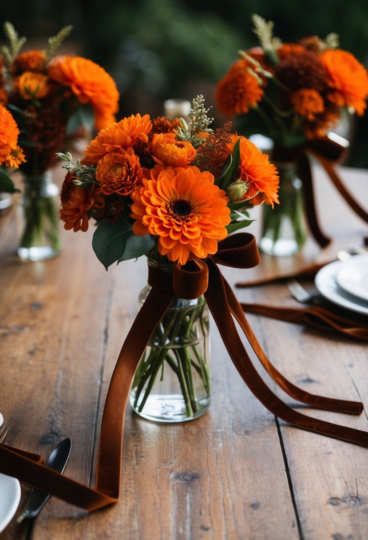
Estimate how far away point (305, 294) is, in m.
1.191
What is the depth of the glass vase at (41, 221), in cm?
134.6
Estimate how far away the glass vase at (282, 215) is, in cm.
138.0
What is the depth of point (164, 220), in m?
0.718
